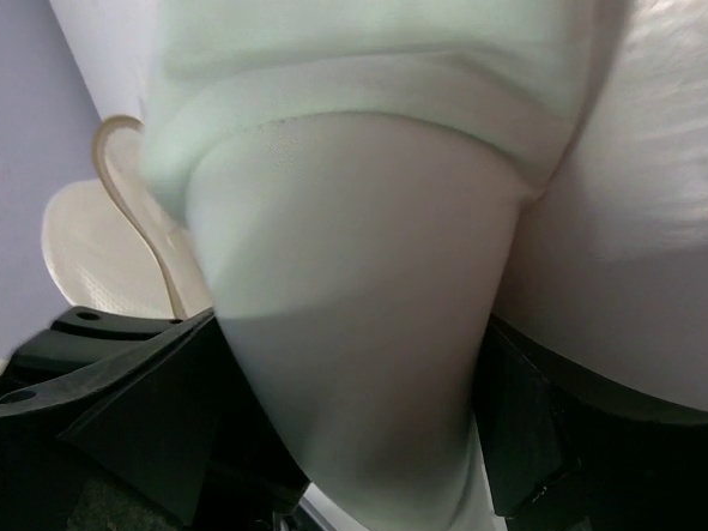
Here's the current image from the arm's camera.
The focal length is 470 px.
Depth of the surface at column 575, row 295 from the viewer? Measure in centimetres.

11.5 centimetres

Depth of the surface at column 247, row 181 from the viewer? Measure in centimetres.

10.1 centimetres

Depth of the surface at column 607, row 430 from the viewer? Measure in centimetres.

6.0 centimetres

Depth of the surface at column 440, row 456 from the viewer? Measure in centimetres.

12.3 centimetres

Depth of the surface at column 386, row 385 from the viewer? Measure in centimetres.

11.0 centimetres

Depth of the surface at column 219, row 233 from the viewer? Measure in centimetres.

10.5 centimetres

